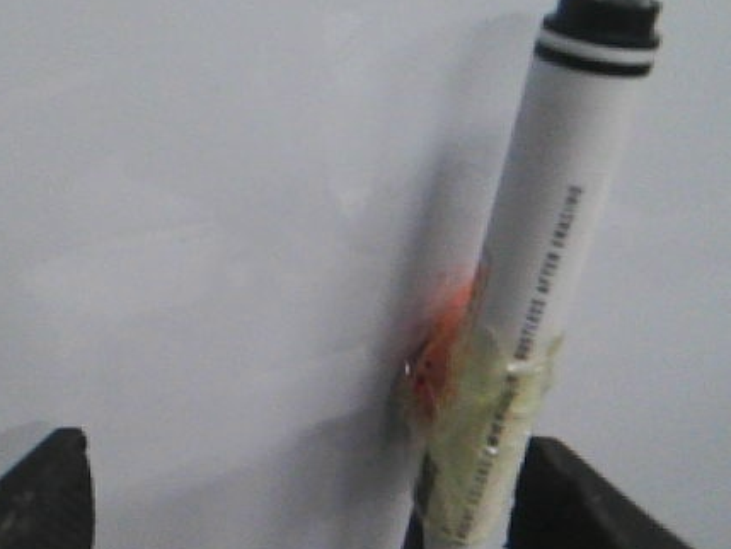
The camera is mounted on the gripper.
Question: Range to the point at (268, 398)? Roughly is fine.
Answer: 142 mm

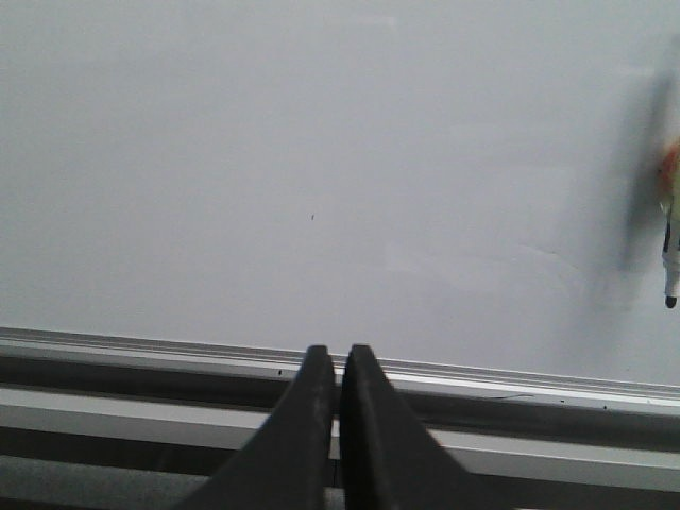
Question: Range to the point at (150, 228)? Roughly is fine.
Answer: 283 mm

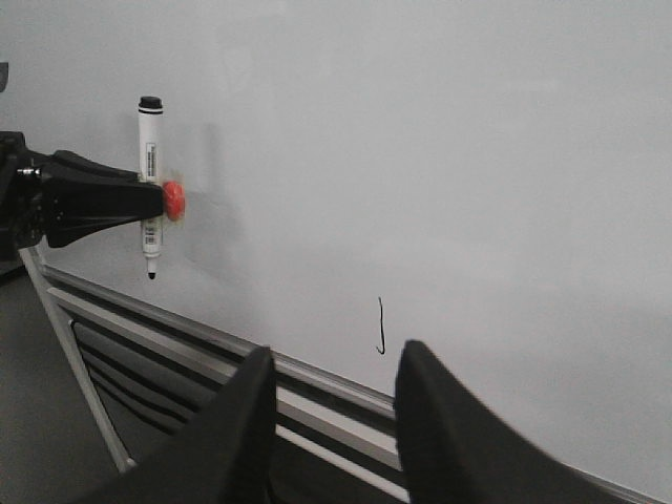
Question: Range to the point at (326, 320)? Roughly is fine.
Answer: 400 mm

